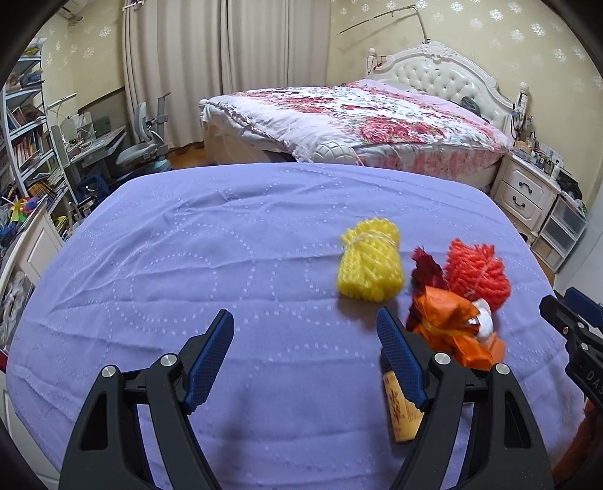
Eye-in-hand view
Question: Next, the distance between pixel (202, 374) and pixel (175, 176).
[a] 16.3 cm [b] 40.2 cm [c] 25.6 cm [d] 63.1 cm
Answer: [b] 40.2 cm

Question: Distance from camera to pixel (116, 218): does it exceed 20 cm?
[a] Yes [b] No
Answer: [a] Yes

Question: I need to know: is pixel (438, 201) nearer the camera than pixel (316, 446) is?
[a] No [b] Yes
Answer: [a] No

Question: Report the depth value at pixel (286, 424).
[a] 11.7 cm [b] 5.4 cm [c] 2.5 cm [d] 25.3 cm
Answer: [a] 11.7 cm

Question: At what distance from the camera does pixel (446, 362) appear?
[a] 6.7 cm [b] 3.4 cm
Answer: [a] 6.7 cm

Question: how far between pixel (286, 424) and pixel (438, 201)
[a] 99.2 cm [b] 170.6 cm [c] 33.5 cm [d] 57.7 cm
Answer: [c] 33.5 cm

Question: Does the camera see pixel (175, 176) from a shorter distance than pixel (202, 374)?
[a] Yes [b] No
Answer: [b] No

